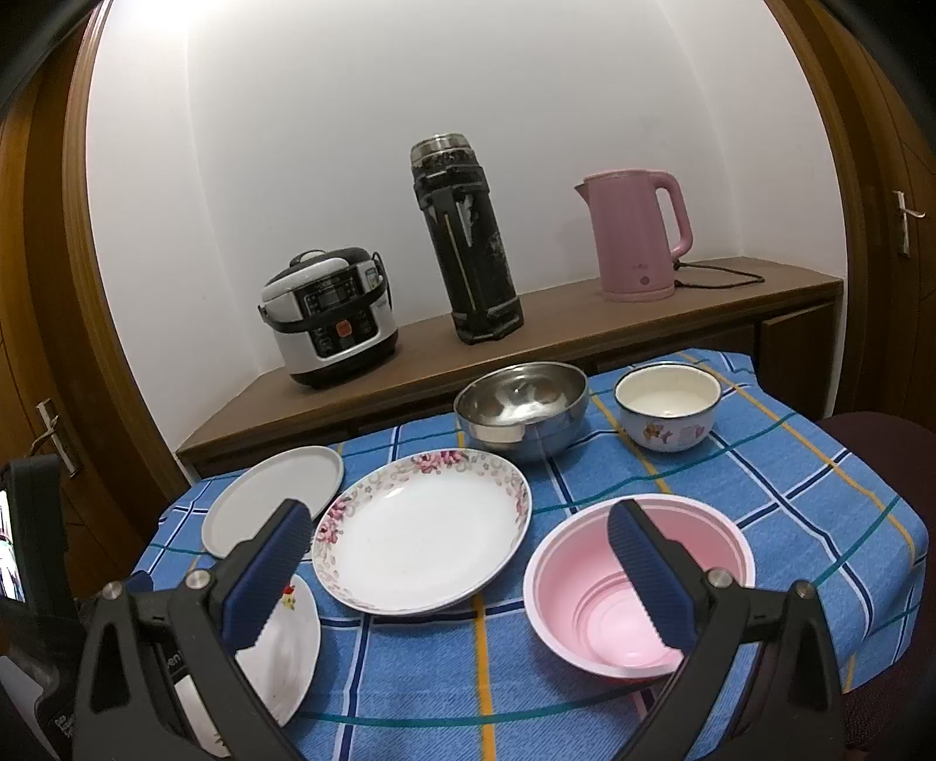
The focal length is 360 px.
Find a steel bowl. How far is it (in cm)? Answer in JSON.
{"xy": [525, 410], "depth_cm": 36.3}
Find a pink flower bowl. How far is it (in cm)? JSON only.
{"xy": [586, 611], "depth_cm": 17.7}
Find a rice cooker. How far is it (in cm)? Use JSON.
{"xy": [326, 307], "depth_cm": 50.5}
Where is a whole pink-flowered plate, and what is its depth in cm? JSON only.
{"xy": [427, 527], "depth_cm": 28.4}
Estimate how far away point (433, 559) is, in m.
0.248
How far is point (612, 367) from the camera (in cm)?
47.1
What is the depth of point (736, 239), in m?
0.737
